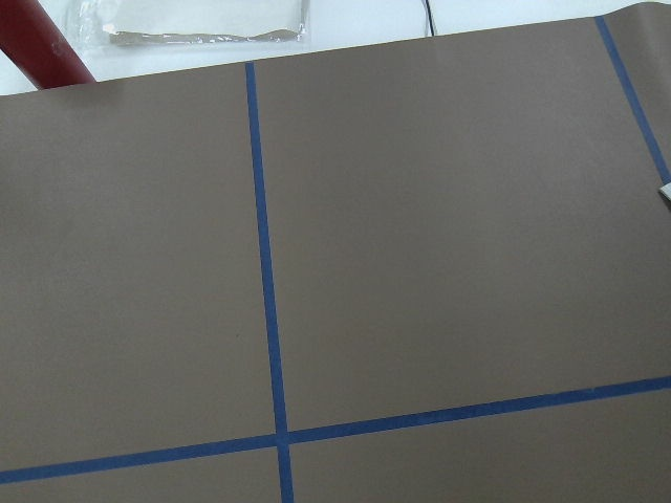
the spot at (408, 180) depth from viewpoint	49 cm
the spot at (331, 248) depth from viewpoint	47 cm
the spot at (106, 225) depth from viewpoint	49 cm
